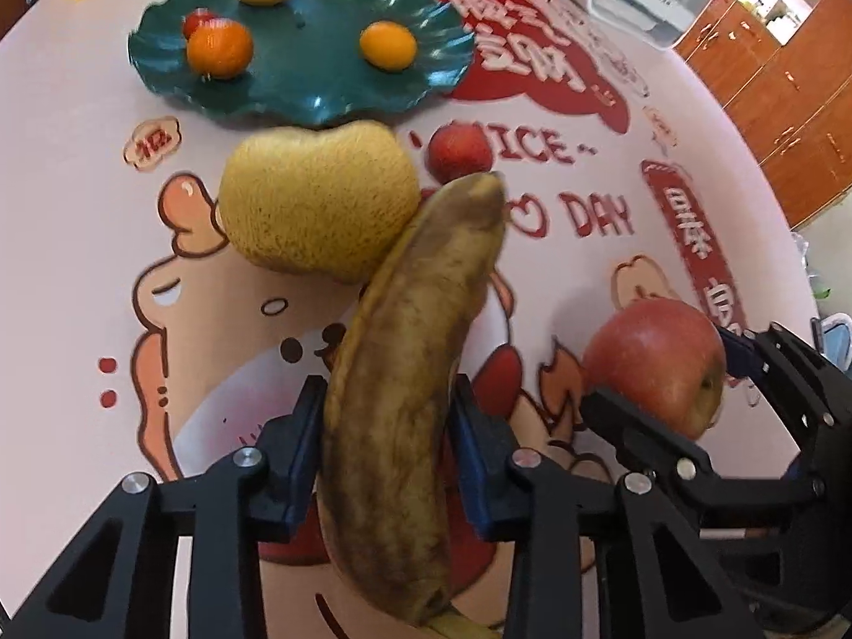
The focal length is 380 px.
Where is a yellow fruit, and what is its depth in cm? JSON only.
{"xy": [305, 201], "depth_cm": 11.0}
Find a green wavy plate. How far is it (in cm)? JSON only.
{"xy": [308, 73], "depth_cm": 20.5}
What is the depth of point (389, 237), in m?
0.12
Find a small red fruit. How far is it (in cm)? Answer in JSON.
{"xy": [460, 148], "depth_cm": 17.3}
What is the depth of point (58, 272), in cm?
13.7
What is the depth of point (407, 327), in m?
0.10
